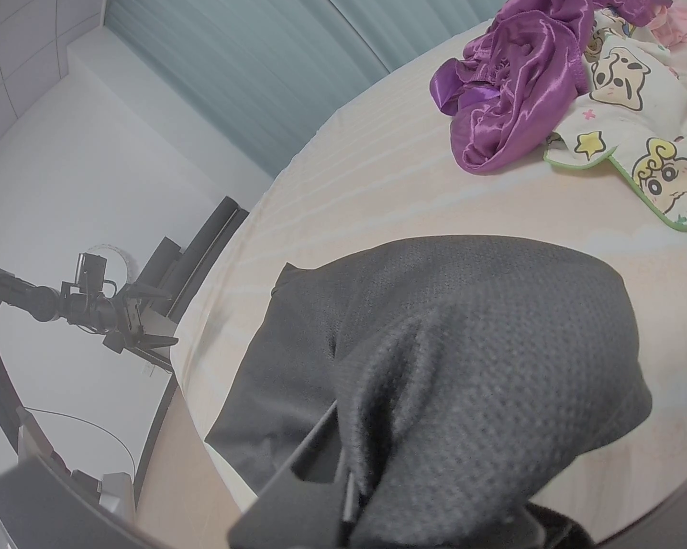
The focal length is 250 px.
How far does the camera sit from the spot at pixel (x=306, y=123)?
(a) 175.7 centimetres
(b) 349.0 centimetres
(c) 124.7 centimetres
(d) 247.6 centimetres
(a)
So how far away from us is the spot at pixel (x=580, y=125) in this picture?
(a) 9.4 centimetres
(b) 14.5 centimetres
(a)
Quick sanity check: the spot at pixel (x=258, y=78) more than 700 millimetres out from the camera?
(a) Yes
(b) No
(a)
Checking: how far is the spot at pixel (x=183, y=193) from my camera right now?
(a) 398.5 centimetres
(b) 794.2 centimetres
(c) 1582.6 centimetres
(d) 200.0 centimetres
(d)
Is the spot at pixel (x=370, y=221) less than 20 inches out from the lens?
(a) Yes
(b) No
(a)
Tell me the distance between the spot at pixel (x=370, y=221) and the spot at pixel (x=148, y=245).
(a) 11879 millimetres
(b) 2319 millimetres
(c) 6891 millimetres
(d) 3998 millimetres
(b)
